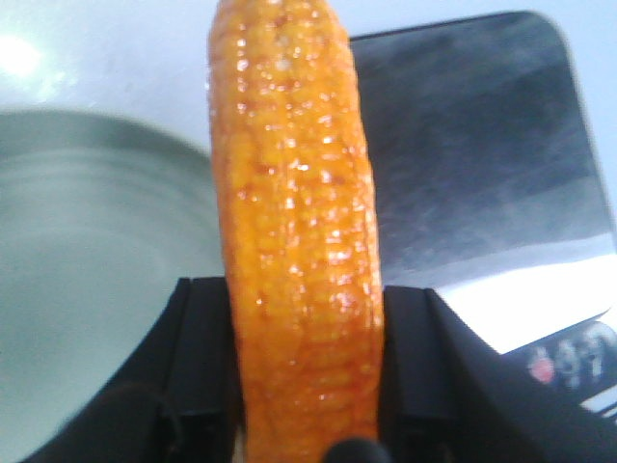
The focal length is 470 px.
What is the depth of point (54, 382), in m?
0.176
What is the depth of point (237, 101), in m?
0.091
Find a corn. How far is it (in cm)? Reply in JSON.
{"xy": [294, 176], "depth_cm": 8.9}
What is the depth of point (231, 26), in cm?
9.4
